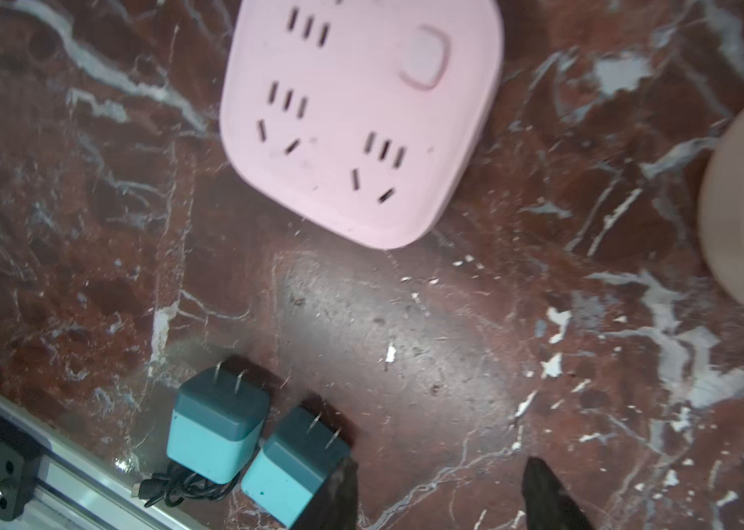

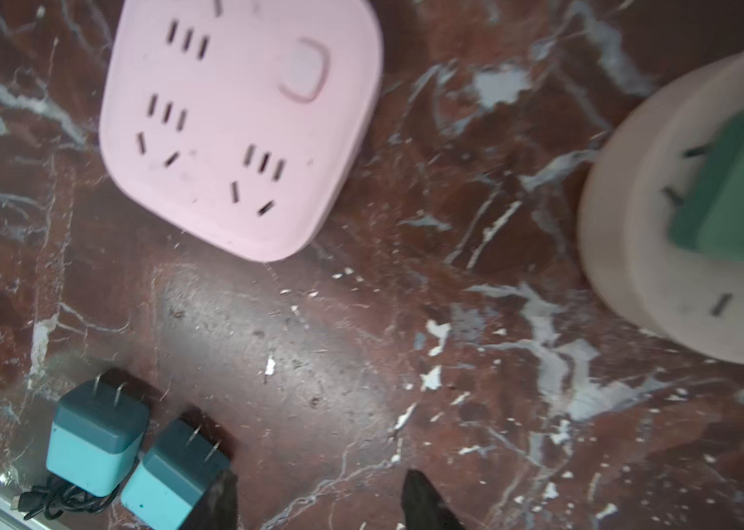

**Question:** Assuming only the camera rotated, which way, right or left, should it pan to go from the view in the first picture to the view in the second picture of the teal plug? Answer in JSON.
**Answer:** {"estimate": "right"}

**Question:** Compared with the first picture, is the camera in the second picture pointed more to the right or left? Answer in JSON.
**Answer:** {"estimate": "right"}

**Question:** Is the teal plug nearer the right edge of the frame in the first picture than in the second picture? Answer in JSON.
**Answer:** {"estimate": "yes"}

